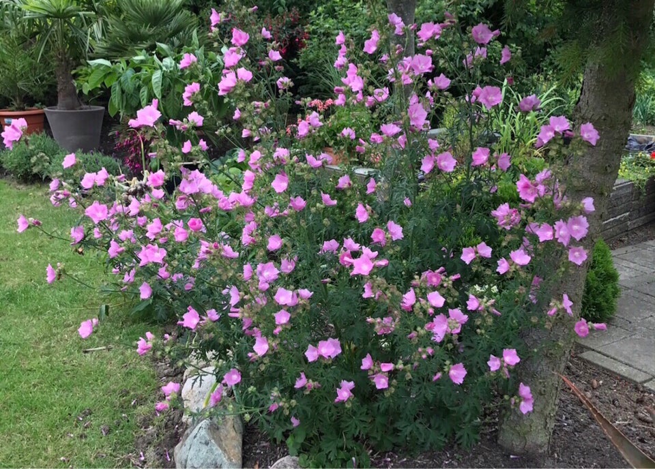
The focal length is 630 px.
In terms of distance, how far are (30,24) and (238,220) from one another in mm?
5970

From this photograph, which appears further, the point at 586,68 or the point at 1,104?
the point at 1,104

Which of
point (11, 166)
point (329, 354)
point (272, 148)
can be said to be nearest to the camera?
point (329, 354)

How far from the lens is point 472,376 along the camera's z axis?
2059mm

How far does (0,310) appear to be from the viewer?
12.0 feet

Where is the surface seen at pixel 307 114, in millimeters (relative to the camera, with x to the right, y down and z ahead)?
(-75, -449, 2352)

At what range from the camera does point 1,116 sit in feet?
25.2

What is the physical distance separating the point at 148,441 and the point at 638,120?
7.00m

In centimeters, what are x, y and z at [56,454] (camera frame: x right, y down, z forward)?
(-108, 87, 249)

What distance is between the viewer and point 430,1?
6277 mm

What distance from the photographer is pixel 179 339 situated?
9.32 ft

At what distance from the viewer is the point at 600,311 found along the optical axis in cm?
332

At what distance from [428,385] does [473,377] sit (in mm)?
191

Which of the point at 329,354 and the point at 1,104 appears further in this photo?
the point at 1,104

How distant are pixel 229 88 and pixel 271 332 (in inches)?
32.4

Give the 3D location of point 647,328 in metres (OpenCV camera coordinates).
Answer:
(1.70, 0.50, 3.33)

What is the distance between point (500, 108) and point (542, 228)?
2.94 metres

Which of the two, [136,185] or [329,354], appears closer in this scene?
[329,354]

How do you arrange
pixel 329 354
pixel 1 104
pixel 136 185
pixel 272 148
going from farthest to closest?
pixel 1 104 → pixel 136 185 → pixel 272 148 → pixel 329 354

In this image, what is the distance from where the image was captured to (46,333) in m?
3.39

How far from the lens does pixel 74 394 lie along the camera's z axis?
287cm

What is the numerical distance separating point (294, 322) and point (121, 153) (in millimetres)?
5975

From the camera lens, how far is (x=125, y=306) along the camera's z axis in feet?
11.9
